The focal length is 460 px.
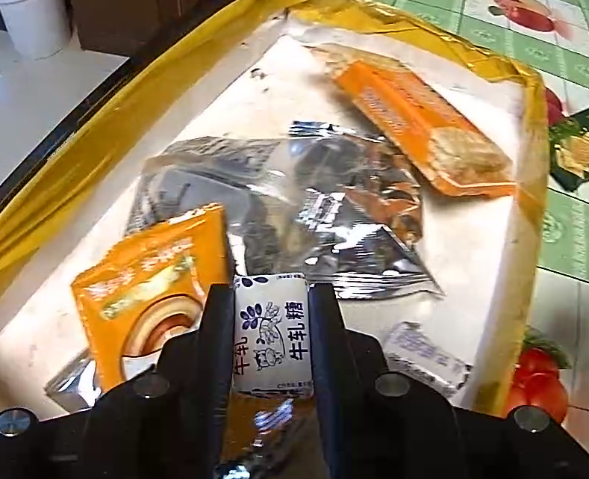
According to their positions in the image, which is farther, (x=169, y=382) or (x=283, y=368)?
(x=283, y=368)

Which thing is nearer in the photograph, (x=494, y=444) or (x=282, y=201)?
(x=494, y=444)

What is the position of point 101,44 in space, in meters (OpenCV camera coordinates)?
(-0.739, -0.730, 1.532)

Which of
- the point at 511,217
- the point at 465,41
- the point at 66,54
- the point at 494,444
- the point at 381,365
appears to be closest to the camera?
the point at 494,444

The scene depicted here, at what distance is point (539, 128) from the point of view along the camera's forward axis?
0.213m

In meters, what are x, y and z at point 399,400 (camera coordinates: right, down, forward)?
(0.019, 0.029, 0.078)

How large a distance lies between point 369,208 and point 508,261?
67mm

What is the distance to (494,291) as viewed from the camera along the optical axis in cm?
19.1

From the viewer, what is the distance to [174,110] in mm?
228

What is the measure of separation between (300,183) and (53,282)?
116 mm

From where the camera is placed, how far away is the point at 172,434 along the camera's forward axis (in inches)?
2.91

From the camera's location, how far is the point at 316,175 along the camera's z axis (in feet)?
0.579

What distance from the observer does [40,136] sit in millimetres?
1301

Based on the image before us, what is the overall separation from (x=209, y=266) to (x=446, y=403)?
9.0cm

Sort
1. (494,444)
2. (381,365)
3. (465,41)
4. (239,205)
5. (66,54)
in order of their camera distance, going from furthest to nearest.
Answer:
(66,54)
(465,41)
(239,205)
(381,365)
(494,444)

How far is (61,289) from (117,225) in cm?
4.1

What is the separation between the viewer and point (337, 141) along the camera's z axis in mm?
213

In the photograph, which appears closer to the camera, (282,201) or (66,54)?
(282,201)

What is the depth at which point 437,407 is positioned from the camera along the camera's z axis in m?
0.075

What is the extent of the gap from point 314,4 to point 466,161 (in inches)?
6.12

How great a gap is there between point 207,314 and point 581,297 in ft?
0.601

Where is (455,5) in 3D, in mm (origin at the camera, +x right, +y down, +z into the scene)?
(150, -207, 361)

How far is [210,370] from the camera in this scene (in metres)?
0.088
